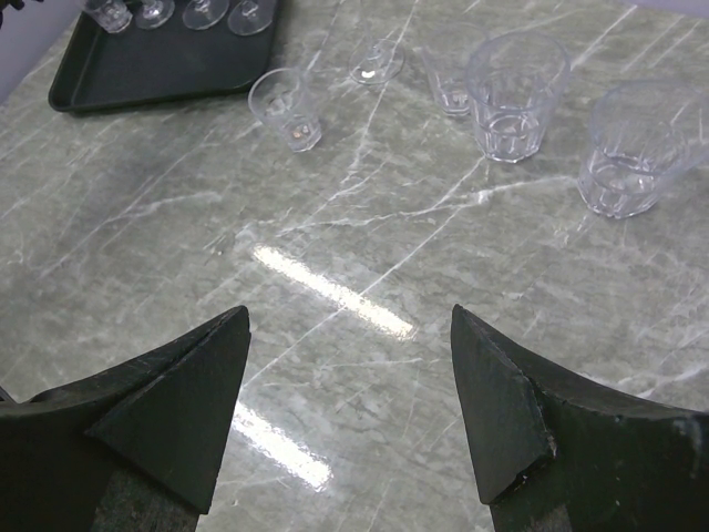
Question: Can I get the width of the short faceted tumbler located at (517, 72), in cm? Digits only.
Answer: 9.4

